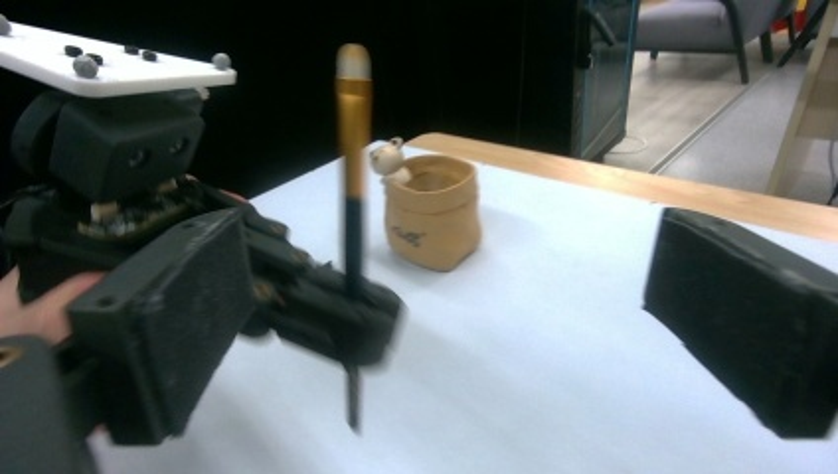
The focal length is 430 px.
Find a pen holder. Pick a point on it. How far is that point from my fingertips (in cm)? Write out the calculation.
Where the fingertips would meet: at (452, 261), depth: about 11.2 cm
Pen holder: at (431, 222), depth: about 33.7 cm
Forward = object depth - fingertip depth = 33.7 - 11.2 = 22.5 cm
Right of the fingertips: about 0.2 cm
Down from the fingertips: about -1.8 cm
Straight-line distance = sqrt(forward^2 + right^2 + down^2) = sqrt(22.5^2 + 0.2^2 + (-1.8)^2) = 22.6 cm
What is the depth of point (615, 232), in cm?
37.7
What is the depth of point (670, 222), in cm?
8.7
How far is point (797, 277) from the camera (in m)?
0.065
